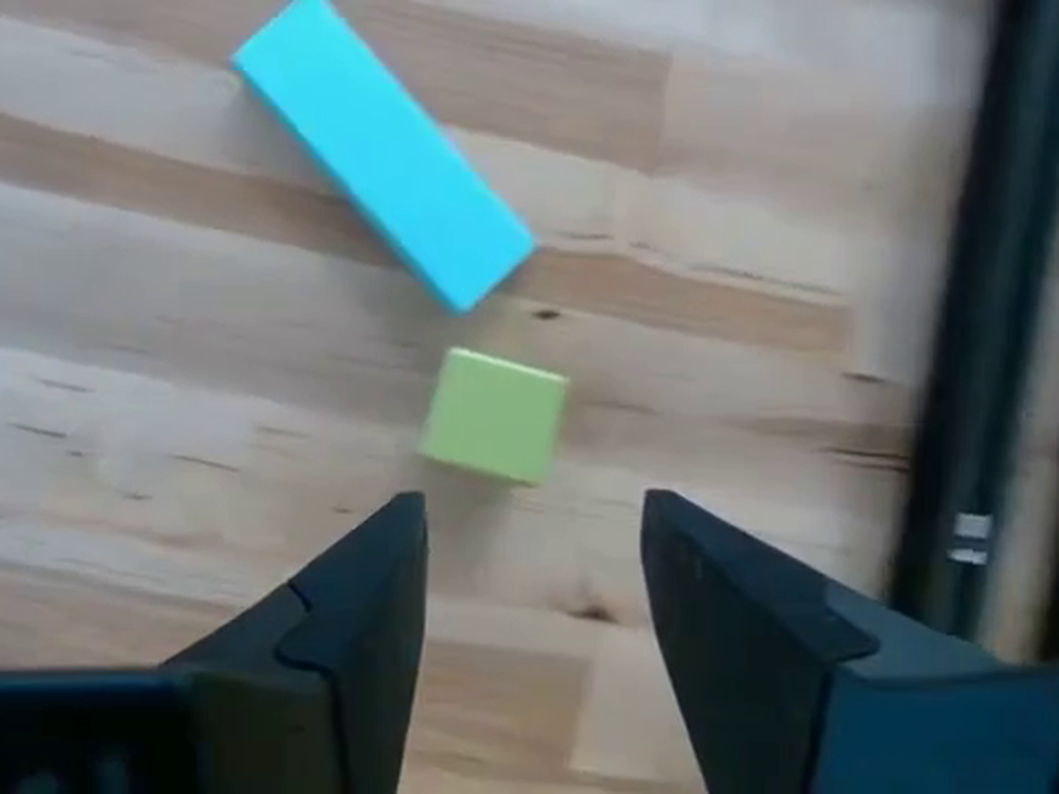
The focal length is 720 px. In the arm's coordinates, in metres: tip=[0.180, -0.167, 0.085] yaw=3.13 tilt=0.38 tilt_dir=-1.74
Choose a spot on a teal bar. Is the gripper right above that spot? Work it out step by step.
Teal bar: at (380, 151)
Spot straight below the gripper: (498, 476)
Error right in the picture ≈ -0.032 m
Error up in the picture ≈ 0.087 m
Picture right, in the arm's axes = (cos(yaw), sin(yaw)) = (cos(3.13), sin(3.13)) = (-1.000, 0.012)
Picture up, in the arm's axes = (-sin(yaw), cos(yaw)) = (-0.012, -1.000)
Move = error right × picture right + error up × picture up = -0.032 × (-1.000, 0.012) + 0.087 × (-0.012, -1.000) = (0.031, -0.087) m
Target = tip + move = (0.180, -0.167) + (0.031, -0.087) = (0.211, -0.254) m
Distance to move = √(0.031² + (-0.087)²) = 0.092 m
Lined up (within 0.02 m)? 0.092 ≥ 0.02, so no
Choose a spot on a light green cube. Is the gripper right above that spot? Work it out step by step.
Light green cube: at (495, 415)
Spot straight below the gripper: (498, 476)
Error right in the picture ≈ -0.001 m
Error up in the picture ≈ 0.015 m
Picture right, in the arm's axes = (cos(yaw), sin(yaw)) = (cos(3.13), sin(3.13)) = (-1.000, 0.012)
Picture up, in the arm's axes = (-sin(yaw), cos(yaw)) = (-0.012, -1.000)
Move = error right × picture right + error up × picture up = -0.001 × (-1.000, 0.012) + 0.015 × (-0.012, -1.000) = (0.001, -0.015) m
Target = tip + move = (0.180, -0.167) + (0.001, -0.015) = (0.181, -0.182) m
Distance to move = √(0.001² + (-0.015)²) = 0.015 m
Lined up (within 0.02 m)? 0.015 < 0.02, so yes
